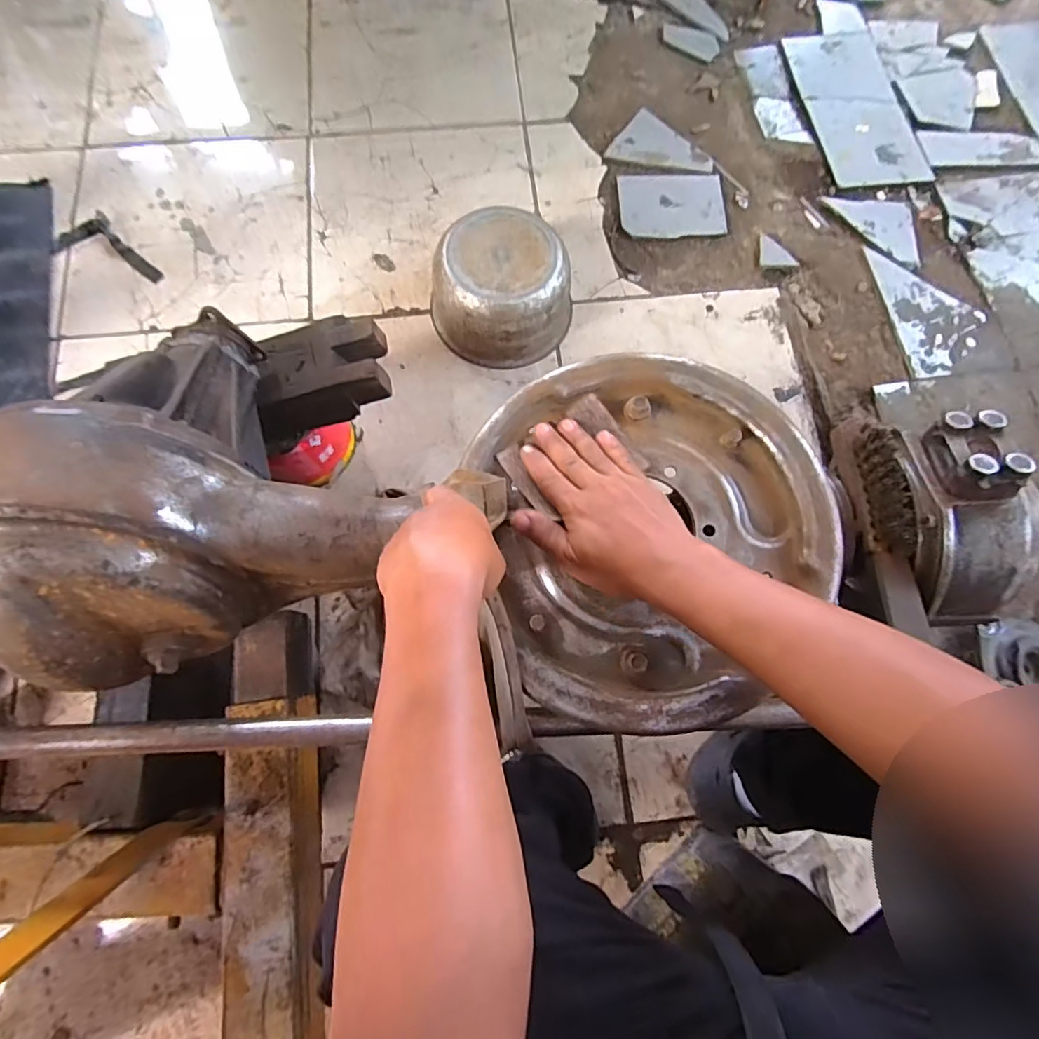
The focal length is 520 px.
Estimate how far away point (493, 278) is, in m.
0.768
